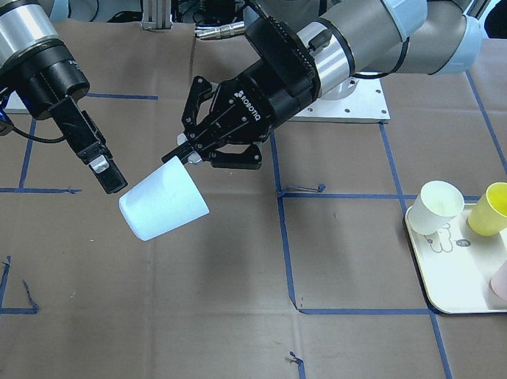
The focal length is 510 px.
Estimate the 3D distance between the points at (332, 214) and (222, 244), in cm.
22.2
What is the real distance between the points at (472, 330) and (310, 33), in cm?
59.8
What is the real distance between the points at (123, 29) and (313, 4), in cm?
46.6
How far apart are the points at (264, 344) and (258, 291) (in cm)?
9.2
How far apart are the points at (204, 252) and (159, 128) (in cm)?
29.5
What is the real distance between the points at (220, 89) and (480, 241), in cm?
64.2
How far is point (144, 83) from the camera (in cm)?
110.2
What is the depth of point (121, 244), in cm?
91.2
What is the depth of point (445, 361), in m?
0.833
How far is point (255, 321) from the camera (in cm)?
85.3
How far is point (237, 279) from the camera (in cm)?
88.9
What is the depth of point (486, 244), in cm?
94.4
